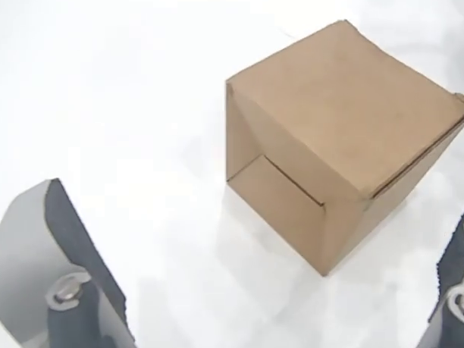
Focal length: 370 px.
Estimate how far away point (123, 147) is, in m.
0.23
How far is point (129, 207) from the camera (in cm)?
20.6
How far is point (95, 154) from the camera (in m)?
0.22
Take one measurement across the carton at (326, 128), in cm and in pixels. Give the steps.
Actual size ≈ 10.8 cm
Edge pixels: (251, 206), (395, 58)
Apparent size = √((395 - 251)² + (206 - 58)²) = 206 px
